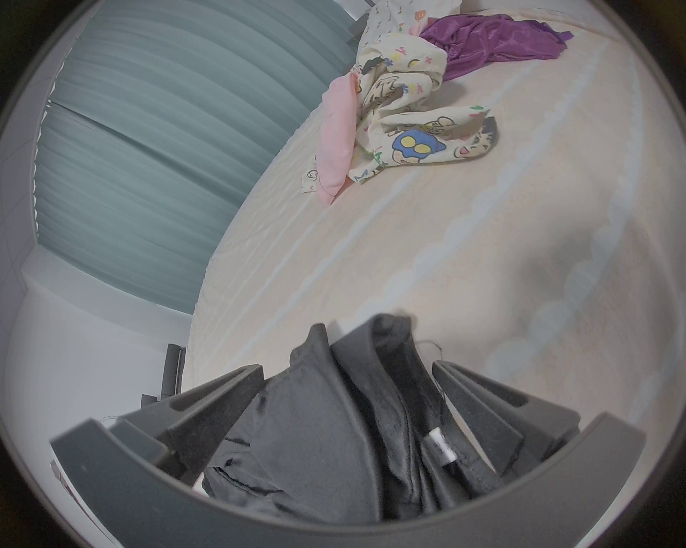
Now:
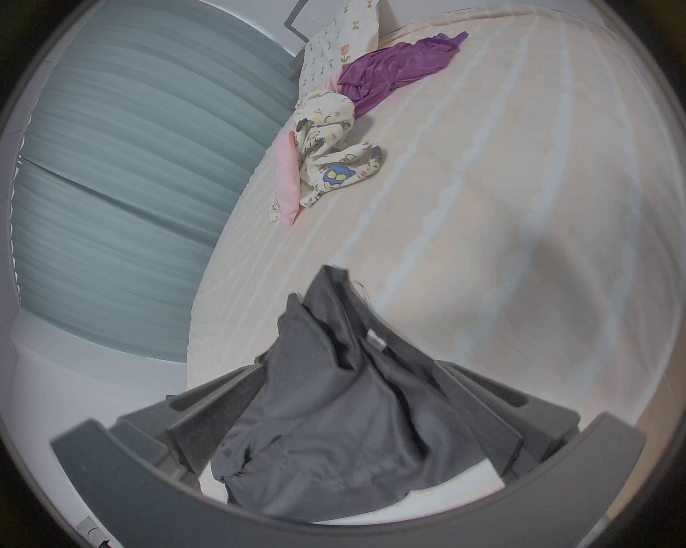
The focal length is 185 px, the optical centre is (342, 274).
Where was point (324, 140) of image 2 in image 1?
[405, 89]
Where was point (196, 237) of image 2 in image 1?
[223, 193]
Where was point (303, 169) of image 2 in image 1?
[361, 128]
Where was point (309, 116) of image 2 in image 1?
[386, 53]
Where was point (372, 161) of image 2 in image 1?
[483, 136]
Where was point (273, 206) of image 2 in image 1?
[309, 172]
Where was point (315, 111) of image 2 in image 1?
[397, 50]
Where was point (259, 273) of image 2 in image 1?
[277, 256]
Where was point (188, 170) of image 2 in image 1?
[224, 123]
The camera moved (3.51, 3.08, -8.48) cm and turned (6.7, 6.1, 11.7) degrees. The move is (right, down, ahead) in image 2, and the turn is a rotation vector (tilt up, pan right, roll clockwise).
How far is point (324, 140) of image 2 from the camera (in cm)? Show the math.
Match in image 1: (405, 89)
Lens distortion: too large to triangulate
Depth ≈ 22.3 cm
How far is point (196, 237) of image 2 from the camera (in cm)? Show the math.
Match in image 1: (223, 193)
Lens distortion: too large to triangulate
Depth ≈ 124.5 cm
